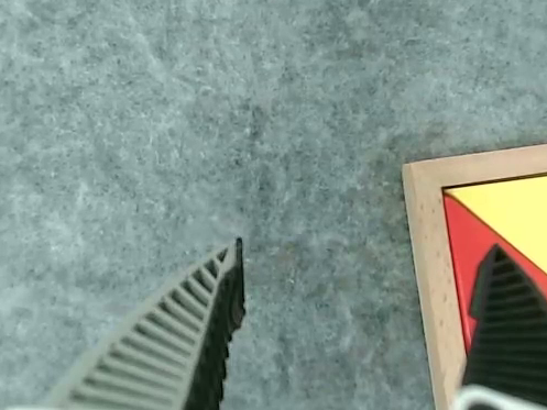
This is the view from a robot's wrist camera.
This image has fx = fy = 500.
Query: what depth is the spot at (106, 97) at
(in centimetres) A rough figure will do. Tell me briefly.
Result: The range from the camera to the spot at (106, 97) is 16 centimetres.
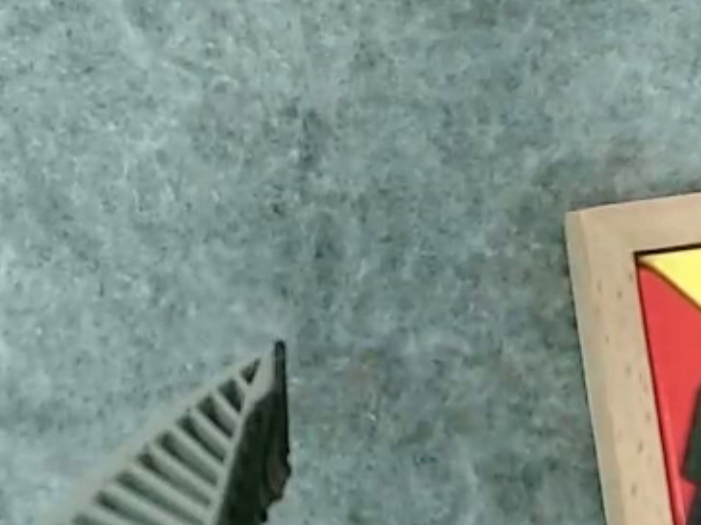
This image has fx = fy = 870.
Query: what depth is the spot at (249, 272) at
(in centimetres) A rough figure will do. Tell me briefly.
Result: The range from the camera to the spot at (249, 272) is 16 centimetres.
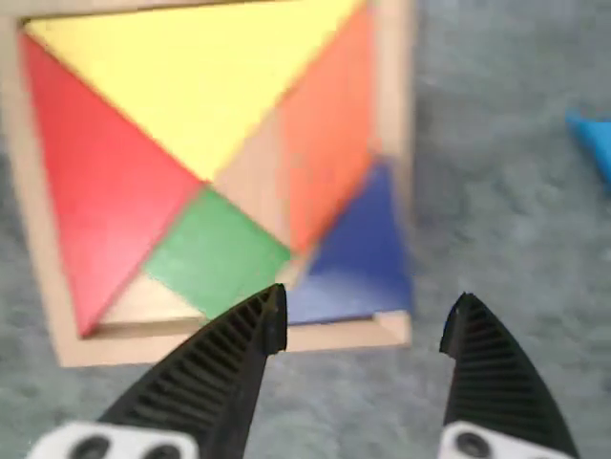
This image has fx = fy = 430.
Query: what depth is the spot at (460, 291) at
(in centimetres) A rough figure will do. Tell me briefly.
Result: The range from the camera to the spot at (460, 291) is 15 centimetres.
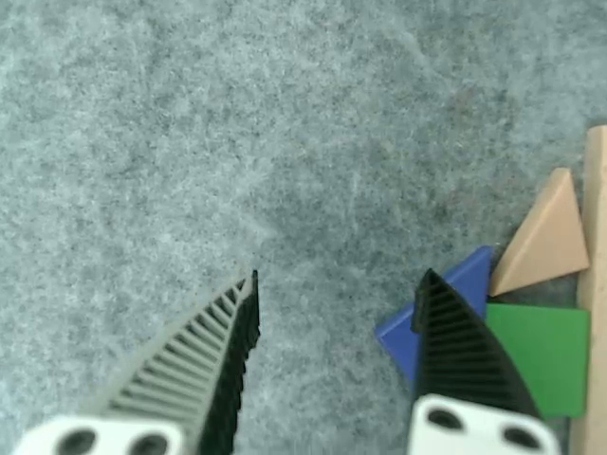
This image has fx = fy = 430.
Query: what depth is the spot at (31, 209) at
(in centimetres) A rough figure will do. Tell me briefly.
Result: The range from the camera to the spot at (31, 209) is 15 centimetres.
